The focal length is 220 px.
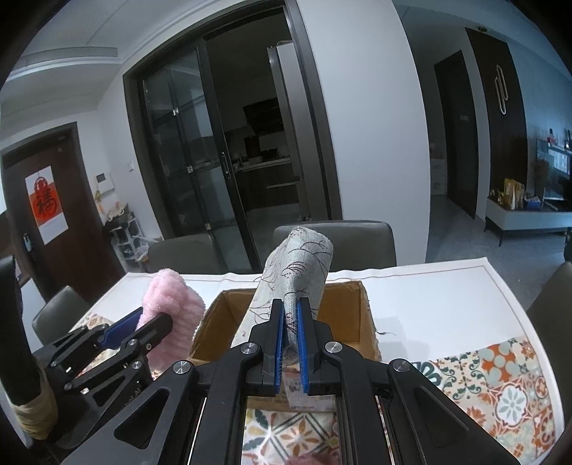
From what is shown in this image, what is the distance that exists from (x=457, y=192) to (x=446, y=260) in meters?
1.59

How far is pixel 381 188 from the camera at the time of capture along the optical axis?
120.4 cm

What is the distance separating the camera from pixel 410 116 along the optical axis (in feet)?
3.10

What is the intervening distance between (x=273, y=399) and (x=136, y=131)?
6.702 ft

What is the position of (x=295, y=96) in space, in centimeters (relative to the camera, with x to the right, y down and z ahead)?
(4.2, -96.9, 118.8)

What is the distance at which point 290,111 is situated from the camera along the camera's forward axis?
4.281 ft

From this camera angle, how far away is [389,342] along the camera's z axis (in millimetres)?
354

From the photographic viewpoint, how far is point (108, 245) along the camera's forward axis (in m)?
1.63

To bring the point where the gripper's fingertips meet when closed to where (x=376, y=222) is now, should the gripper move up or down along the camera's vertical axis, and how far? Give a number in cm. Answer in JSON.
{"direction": "up", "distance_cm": 10.2}

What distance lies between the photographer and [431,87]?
6.807 feet

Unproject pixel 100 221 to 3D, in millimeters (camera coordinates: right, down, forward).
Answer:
(-1835, -238, 1546)

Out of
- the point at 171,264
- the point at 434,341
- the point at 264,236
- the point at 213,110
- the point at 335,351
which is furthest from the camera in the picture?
the point at 264,236

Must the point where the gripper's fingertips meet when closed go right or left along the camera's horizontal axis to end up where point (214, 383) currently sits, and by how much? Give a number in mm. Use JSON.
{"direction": "left", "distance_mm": 25}

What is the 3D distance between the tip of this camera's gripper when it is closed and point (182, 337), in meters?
0.11

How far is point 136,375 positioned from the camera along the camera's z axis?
0.08 meters

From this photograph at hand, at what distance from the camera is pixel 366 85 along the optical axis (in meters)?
0.92

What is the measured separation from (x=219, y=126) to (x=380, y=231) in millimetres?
1304

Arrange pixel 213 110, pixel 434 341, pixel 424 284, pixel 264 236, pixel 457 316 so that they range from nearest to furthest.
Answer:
pixel 434 341, pixel 457 316, pixel 424 284, pixel 213 110, pixel 264 236

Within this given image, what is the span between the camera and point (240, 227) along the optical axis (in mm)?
1677

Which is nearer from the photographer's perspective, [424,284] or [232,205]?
[424,284]

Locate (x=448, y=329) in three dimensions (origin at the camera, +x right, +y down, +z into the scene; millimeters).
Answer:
(312, 164, 328)

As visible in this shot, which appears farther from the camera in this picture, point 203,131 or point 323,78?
point 203,131

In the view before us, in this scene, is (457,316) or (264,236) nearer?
(457,316)

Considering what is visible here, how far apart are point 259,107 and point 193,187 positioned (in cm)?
214.0

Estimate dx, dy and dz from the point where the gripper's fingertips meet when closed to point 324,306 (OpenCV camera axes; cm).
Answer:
(5.4, 5.7, 20.5)

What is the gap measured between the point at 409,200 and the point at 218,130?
1342mm

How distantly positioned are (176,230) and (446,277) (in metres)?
2.04
